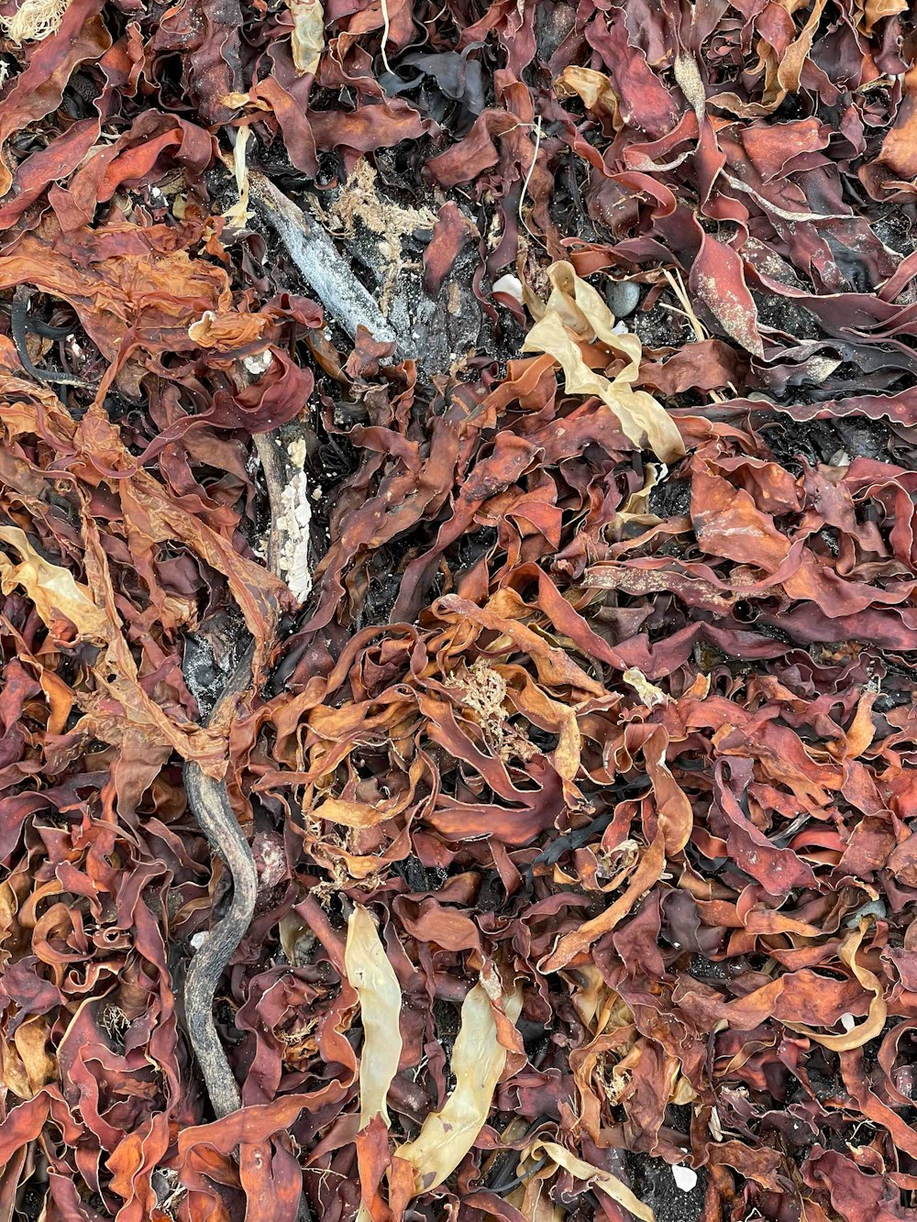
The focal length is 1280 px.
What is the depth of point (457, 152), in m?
0.645
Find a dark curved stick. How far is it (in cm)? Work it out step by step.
Position in the image: (227, 850)
Edges: (213, 1108), (262, 434)
Size in the image = √((262 − 213)² + (1108 − 434)²) = 676 px
Real size ≈ 32.1 cm
Distance from the camera = focal length × real size / size in the image = 1280 × 32.1 / 676 = 60.8 cm
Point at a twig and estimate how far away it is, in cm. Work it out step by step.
Position in the image: (325, 265)
Edges: (248, 172), (403, 356)
Size in the image = √((403 − 248)² + (356 − 172)²) = 241 px
Real size ≈ 12.0 cm
Distance from the camera = focal length × real size / size in the image = 1280 × 12.0 / 241 = 63.7 cm
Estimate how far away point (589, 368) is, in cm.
63.3
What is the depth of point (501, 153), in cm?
65.3
